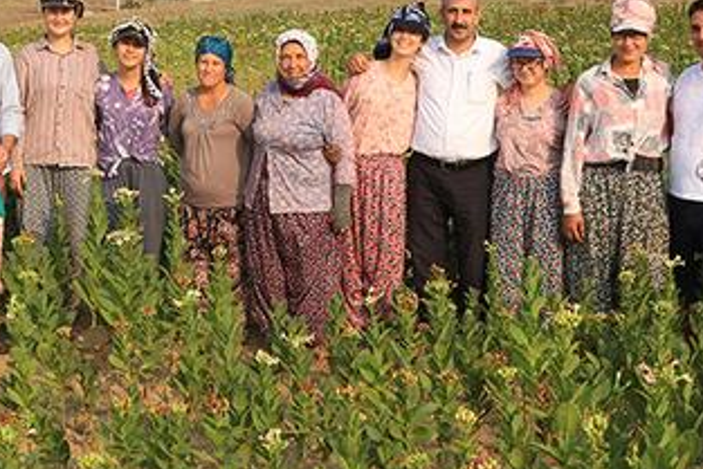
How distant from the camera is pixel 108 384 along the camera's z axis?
6.07m

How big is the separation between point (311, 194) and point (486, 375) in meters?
1.52

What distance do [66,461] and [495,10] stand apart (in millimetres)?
28272

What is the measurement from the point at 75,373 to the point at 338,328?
1.47m

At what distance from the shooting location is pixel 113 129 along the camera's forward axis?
6118 millimetres

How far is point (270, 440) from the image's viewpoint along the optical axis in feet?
12.3

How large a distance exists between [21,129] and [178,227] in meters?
1.03

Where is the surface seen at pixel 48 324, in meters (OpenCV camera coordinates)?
(-1.50, 0.45, 5.36)

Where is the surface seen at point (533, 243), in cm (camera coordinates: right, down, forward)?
(94, 4, 592)

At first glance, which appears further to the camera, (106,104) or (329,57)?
(329,57)

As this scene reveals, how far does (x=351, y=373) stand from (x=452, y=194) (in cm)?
146

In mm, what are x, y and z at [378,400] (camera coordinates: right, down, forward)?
(105, 682, 4620)

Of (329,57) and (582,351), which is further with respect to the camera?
(329,57)

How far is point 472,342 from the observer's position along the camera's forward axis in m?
5.30

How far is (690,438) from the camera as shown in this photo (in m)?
4.16

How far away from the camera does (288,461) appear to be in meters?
5.01

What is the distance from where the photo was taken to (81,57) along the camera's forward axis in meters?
5.99

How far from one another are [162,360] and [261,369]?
148 centimetres

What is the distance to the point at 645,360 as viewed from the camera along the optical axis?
5.07 meters

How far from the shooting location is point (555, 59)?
19.4 ft

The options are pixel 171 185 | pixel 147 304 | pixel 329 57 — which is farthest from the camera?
pixel 329 57

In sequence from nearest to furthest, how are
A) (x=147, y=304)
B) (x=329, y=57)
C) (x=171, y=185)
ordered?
(x=147, y=304)
(x=171, y=185)
(x=329, y=57)
